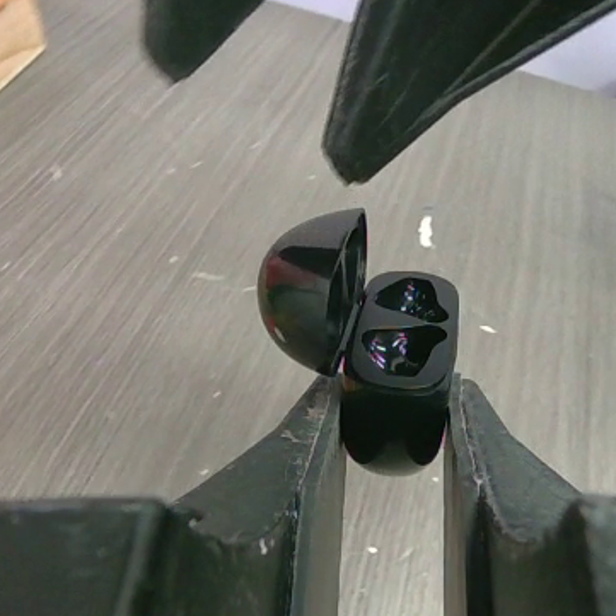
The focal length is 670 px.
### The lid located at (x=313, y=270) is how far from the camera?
120 millimetres or so.

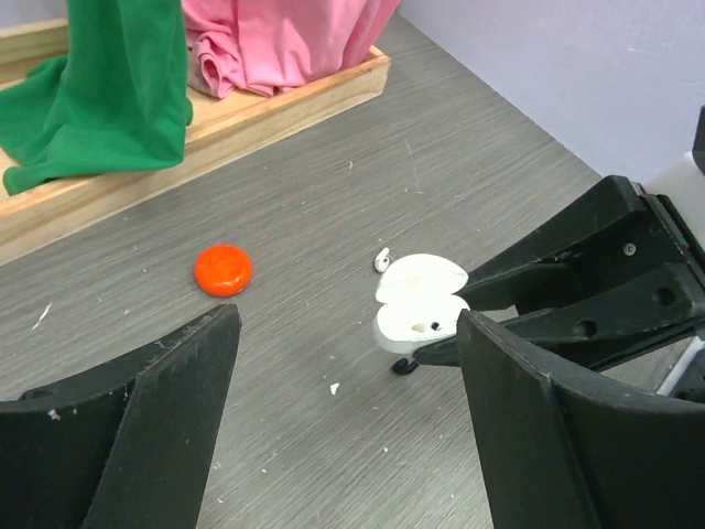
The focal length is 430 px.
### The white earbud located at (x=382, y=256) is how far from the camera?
442 millimetres or so.

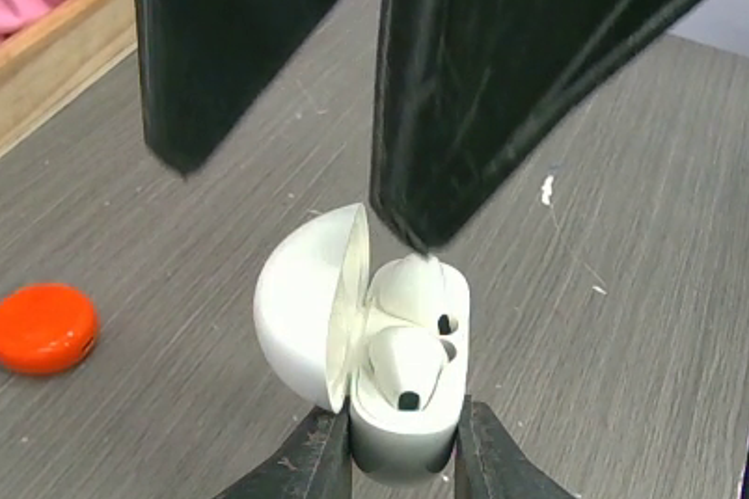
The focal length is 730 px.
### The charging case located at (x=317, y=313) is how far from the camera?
124 millimetres or so.

